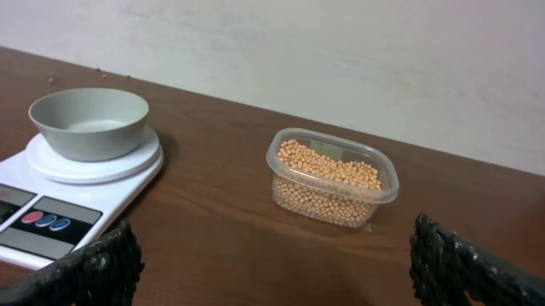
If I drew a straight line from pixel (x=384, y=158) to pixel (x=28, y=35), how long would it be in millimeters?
806
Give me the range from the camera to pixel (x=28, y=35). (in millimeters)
632
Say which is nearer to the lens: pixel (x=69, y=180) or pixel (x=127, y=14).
pixel (x=69, y=180)
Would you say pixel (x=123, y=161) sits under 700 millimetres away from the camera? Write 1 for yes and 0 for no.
1
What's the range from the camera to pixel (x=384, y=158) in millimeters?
365
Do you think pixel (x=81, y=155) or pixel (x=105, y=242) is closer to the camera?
pixel (x=105, y=242)
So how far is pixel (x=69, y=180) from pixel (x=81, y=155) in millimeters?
29
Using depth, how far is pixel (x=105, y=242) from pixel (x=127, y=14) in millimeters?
637
